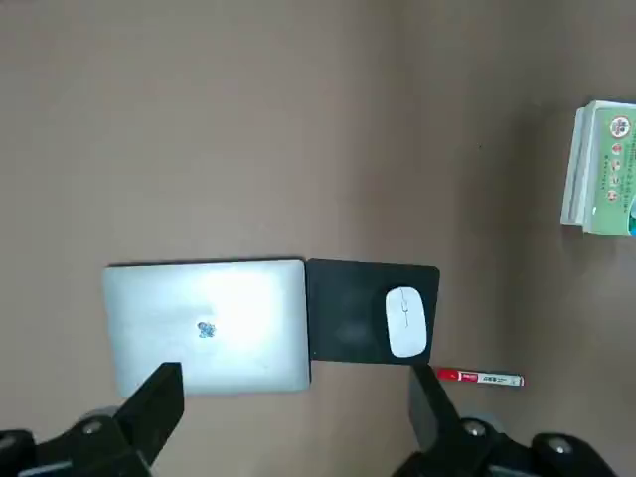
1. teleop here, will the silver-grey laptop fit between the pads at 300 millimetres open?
Yes
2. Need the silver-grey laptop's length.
A ruler laid along the silver-grey laptop would read about 305 millimetres.
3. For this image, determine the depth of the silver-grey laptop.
Looking through the camera, the silver-grey laptop is about 590 millimetres away.
